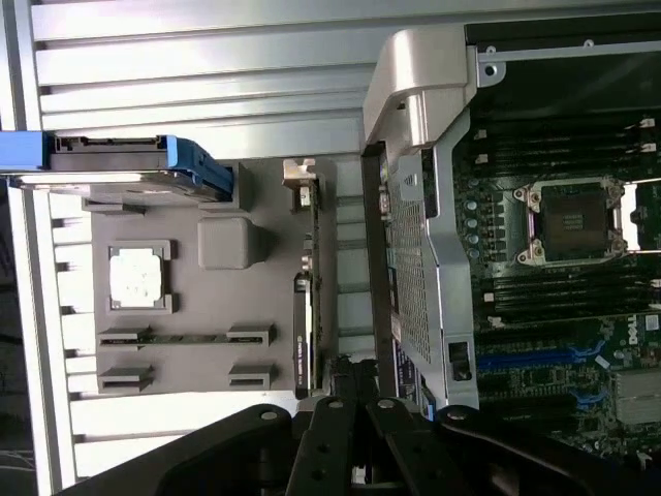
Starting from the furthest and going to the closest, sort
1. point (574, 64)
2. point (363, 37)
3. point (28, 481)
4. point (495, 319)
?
point (28, 481) → point (363, 37) → point (495, 319) → point (574, 64)

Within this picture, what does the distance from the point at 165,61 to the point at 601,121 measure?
389 mm

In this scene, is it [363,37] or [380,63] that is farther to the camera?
[363,37]

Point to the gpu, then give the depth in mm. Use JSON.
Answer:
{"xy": [306, 310], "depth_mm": 291}

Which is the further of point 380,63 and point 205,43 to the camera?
point 205,43

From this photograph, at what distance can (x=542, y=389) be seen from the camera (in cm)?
35.9

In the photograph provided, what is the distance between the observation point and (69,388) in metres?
0.38

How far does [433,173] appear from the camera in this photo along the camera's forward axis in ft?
0.72

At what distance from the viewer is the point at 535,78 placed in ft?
0.77

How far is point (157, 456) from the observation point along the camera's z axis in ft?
0.27

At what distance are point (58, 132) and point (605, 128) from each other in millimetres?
490

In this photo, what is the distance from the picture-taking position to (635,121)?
0.35 m

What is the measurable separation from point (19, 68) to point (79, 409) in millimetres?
319

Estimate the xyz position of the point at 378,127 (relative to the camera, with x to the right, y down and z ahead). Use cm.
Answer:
(3.3, -8.4, 27.4)

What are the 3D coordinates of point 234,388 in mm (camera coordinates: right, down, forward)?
(-82, 117, 353)

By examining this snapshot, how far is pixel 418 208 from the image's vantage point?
23.0cm

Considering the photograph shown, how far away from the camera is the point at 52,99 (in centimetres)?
36.8

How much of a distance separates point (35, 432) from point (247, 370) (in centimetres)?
21.4
